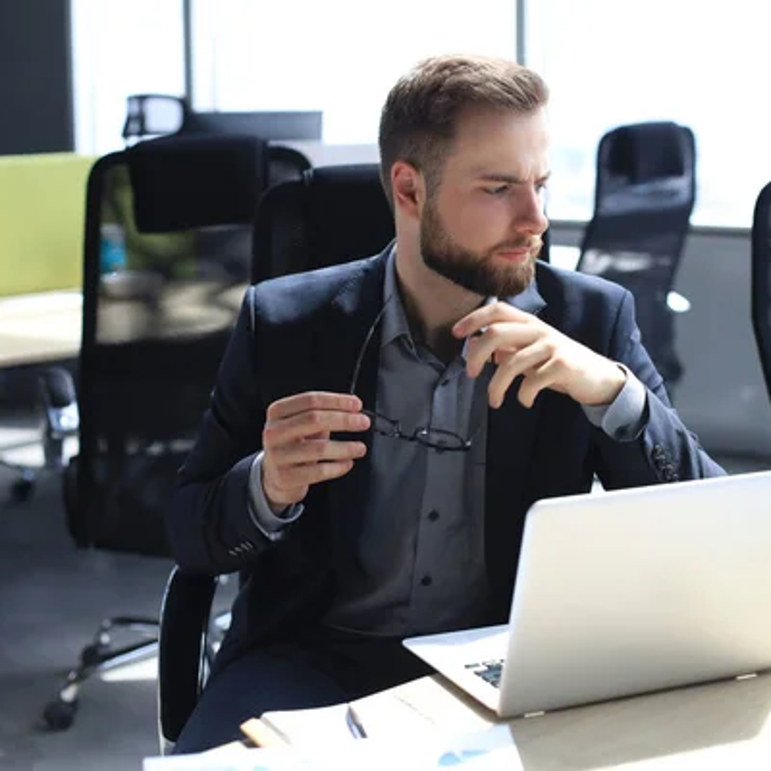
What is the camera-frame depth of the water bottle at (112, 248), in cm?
316.4
